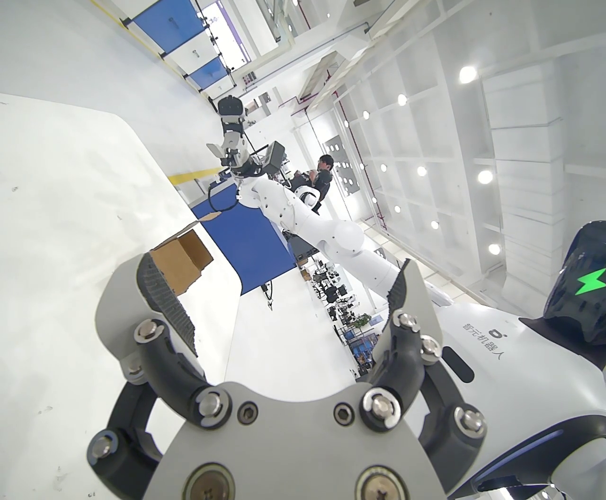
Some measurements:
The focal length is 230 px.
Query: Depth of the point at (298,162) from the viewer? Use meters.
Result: Approximately 6.230 meters.
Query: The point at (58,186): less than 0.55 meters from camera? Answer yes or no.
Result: Yes.
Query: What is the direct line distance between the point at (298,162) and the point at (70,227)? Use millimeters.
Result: About 6460 millimeters.
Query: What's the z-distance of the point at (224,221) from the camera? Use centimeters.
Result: It's about 124.6 centimeters away.
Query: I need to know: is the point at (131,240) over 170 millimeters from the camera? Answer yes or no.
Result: Yes.
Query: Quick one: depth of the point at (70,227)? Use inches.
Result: Around 12.0 inches.
